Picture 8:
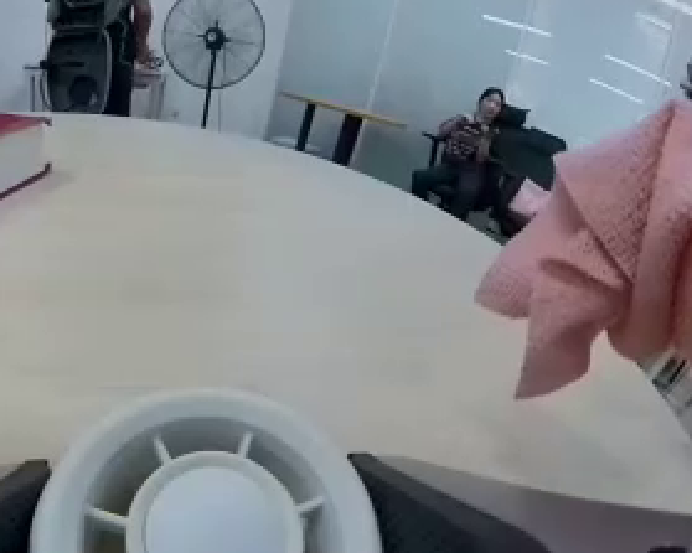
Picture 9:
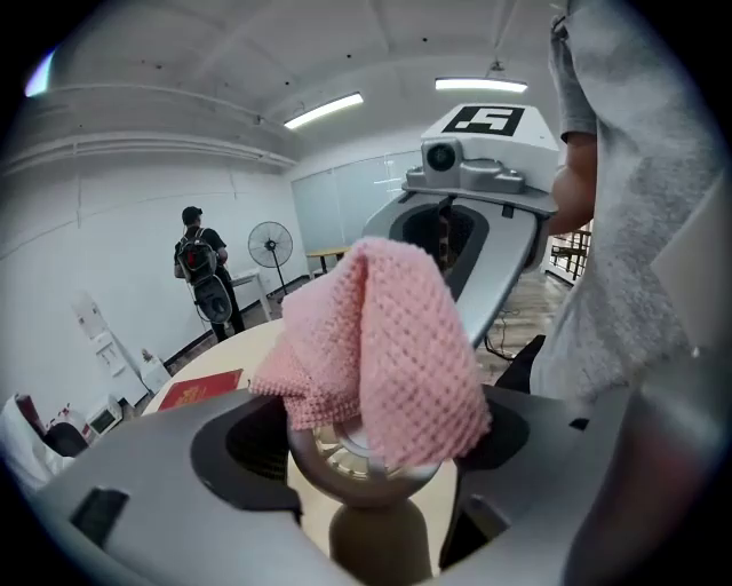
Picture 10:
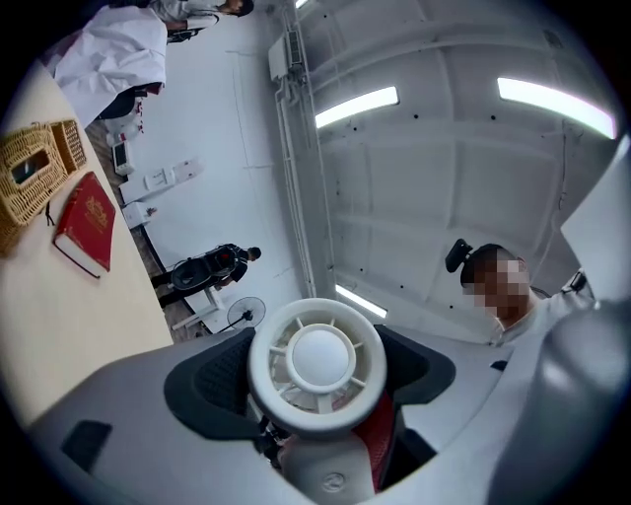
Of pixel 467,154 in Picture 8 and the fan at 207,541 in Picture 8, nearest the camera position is the fan at 207,541 in Picture 8.
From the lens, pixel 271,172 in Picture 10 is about 280.0 cm away.
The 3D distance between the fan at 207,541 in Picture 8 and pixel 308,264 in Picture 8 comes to 21.7 cm.
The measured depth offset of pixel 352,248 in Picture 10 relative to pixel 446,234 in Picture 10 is 174.4 cm.
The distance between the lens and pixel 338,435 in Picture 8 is 14.9 cm.
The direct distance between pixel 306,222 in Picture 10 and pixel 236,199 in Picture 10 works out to 150.2 cm.
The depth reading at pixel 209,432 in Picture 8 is 8.0 cm.
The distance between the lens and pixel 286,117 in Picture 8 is 390.9 cm.
